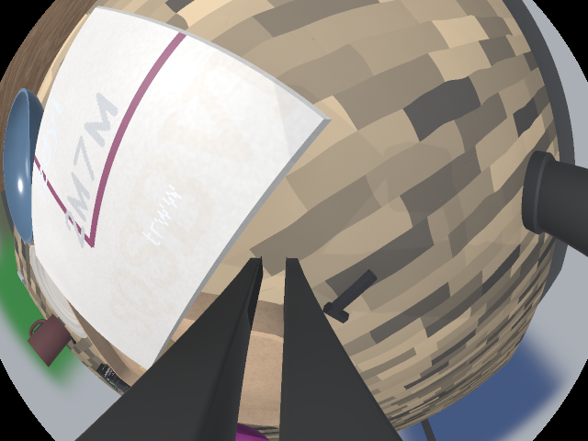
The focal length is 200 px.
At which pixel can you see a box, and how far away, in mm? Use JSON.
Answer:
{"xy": [154, 171], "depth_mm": 23}

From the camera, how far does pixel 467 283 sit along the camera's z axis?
131mm

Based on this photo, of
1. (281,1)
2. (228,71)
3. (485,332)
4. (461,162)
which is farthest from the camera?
(485,332)

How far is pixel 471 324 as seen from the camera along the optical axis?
0.507 feet

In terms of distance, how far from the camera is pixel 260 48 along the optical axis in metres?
0.080

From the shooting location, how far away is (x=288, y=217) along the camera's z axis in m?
0.110

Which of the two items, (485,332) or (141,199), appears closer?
(141,199)

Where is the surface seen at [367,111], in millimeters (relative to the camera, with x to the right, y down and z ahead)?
(39, -58, 92)

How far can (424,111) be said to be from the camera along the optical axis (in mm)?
90

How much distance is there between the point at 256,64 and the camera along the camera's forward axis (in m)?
0.083

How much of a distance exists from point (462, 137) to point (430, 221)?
0.063 m

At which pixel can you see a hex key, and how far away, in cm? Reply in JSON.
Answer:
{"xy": [349, 297], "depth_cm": 11.8}

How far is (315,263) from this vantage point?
11.9 cm

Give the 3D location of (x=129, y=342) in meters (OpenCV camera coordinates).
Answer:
(-0.047, 0.034, 0.036)

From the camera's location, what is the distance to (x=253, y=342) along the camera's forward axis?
0.138m

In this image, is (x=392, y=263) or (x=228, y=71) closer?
(x=228, y=71)

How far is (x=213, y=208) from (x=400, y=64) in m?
0.127

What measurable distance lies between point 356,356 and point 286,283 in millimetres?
135

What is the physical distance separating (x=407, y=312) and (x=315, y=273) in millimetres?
92
